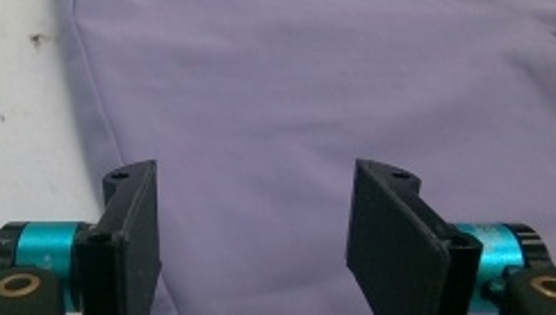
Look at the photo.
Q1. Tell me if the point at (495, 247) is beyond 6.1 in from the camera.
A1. No

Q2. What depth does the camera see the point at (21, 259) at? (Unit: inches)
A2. 2.9 in

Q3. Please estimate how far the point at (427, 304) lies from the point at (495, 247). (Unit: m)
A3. 0.015 m

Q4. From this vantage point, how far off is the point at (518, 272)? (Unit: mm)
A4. 76 mm

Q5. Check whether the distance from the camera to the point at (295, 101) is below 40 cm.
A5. Yes

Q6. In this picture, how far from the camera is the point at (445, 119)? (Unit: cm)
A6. 20.3 cm

